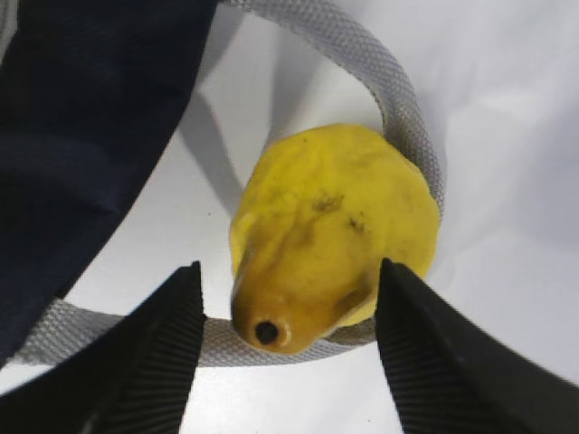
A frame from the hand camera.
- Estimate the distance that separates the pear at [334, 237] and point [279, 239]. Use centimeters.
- 1.6 centimetres.
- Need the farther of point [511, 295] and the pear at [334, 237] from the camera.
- Point [511, 295].
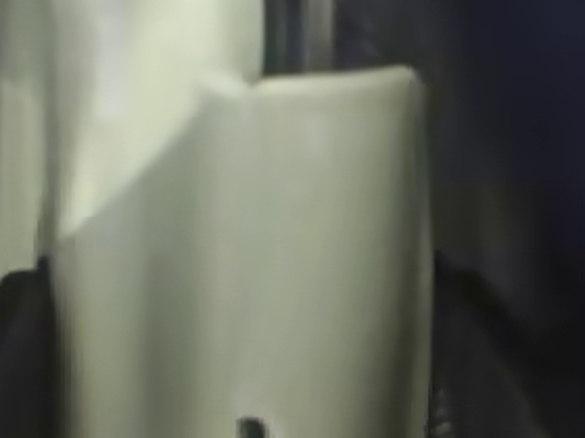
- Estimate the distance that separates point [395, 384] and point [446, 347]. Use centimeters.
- 0.8 centimetres.
